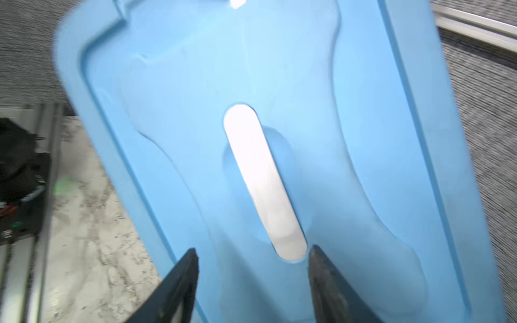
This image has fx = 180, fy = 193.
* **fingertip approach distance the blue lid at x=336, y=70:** 0.05 m
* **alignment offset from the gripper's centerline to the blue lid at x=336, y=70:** right by 0.05 m / up by 0.08 m
